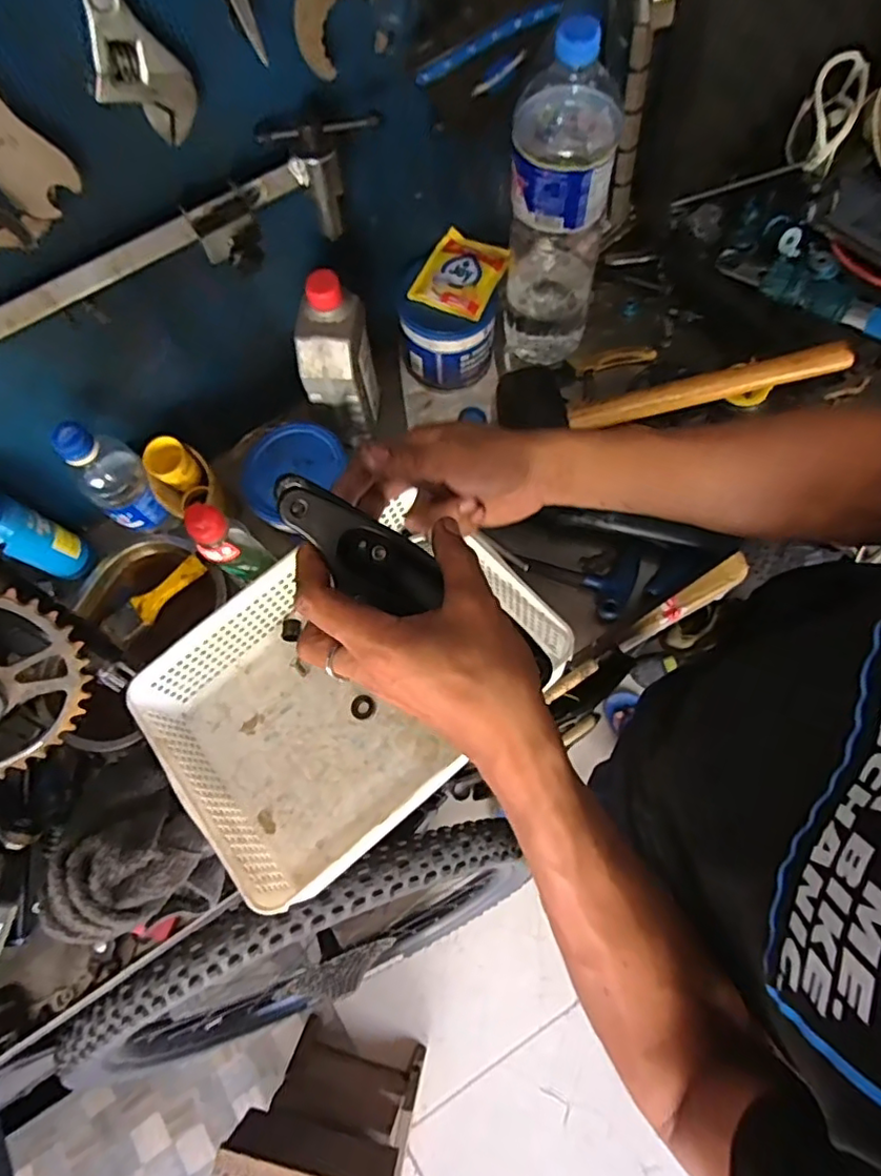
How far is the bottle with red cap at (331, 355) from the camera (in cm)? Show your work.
Endpoints: (320, 268), (353, 444)
True span ~ 17.7 cm
Apparent span = sqrt((353 - 320)**2 + (444 - 268)**2) = 179 px
Focal length ~ 620 px
Distance = focal length * true span / apparent span = 620 * 17.7 / 179 = 61.3 cm
